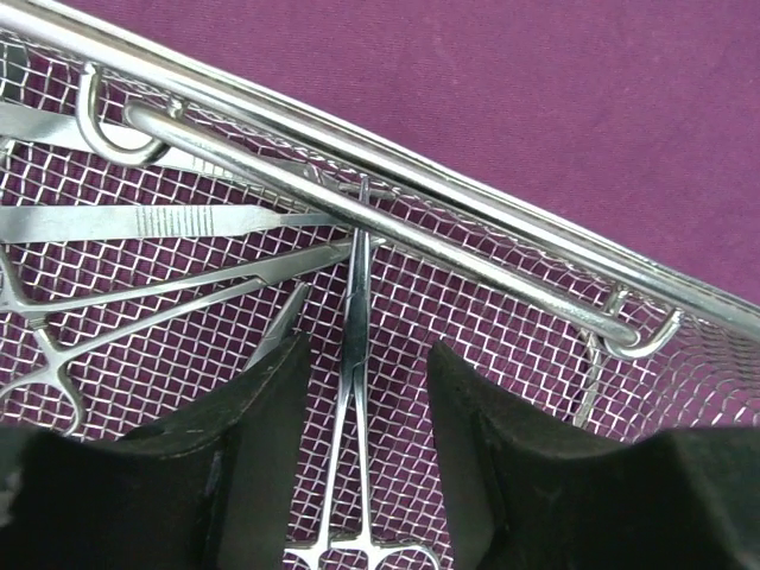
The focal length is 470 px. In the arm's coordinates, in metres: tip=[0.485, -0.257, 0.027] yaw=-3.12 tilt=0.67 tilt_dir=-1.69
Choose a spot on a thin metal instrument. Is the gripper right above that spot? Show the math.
Thin metal instrument: pixel (25, 225)
Spot straight below the gripper: (364, 343)
Offset right in the image ≈ -0.100 m
Offset up in the image ≈ 0.038 m
Image right, in the arm's axes = (cos(yaw), sin(yaw)) = (cos(-3.12), sin(-3.12)) = (-1.000, -0.022)
Image up, in the arm's axes = (-sin(yaw), cos(yaw)) = (0.022, -1.000)
Move = offset right · image right + offset up · image up = -0.100 · (-1.000, -0.022) + 0.038 · (0.022, -1.000) = (0.101, -0.036) m
Goal = tip + move = (0.485, -0.257) + (0.101, -0.036) = (0.586, -0.293) m
Length of the move = √(0.101² + (-0.036)²) = 0.107 m
Lined up (within 0.02 m)? 0.107 ≥ 0.02, so no
